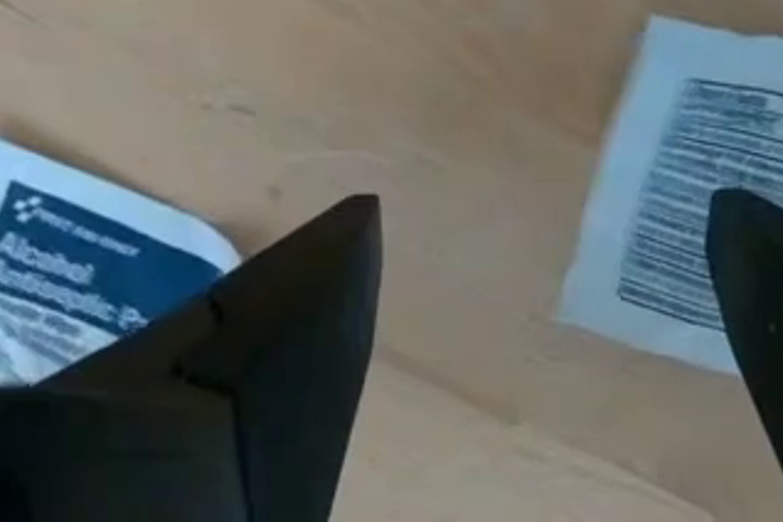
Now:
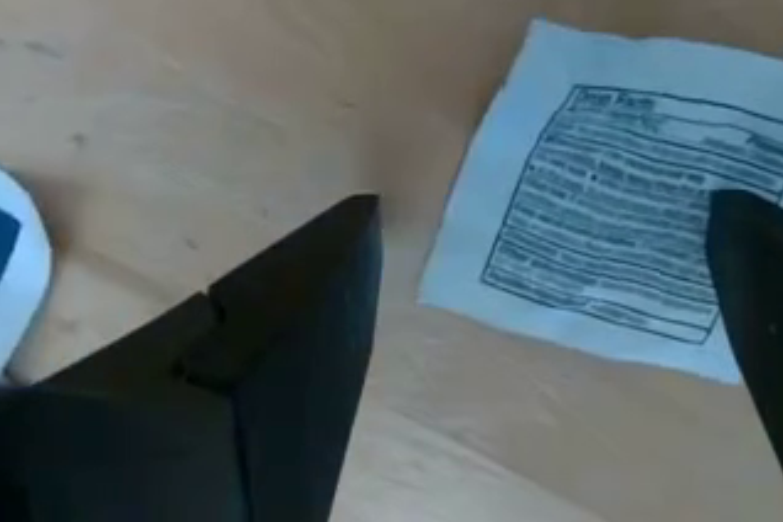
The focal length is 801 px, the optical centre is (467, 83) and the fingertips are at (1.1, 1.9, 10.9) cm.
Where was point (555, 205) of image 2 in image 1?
[683, 212]
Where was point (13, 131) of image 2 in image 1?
[218, 188]
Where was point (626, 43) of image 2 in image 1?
[735, 38]
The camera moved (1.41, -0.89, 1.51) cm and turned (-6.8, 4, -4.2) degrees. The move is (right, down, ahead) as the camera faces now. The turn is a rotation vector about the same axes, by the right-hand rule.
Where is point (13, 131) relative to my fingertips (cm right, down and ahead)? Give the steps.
In image 1: (218, 188)
Lens distortion: small
Corrected for the turn = (218, 188) rotated by (6.8, -4, 4.2) degrees = (154, 73)
Disparity in x = 154 − 13 = 141 px
Pixels from centre = 154 − 467 = -313 px
Depth = (focal length × move right − pixels from centre × move ahead) / disparity = (801 × 1.41 − (-313) × 1.51) / 141 = (1129.41 − (-472.63)) / 141 = 1602.04 / 141 = 11.4 cm
Right of the camera = (x − centre x) × depth / focal length = (13 − 467) × 11.4 / 801 = -6.5 cm
Down from the camera = (y − centre y) × depth / focal length = (131 − 83) × 11.4 / 801 = 0.7 cm
Offset = (right, down, depth) − fingertips = (-6.5, 0.7, 11.4) − (1.1, 1.9, 10.9) = (-7.6, -1.2, 0.5) cm
Would the fingertips close on that exact spot? no
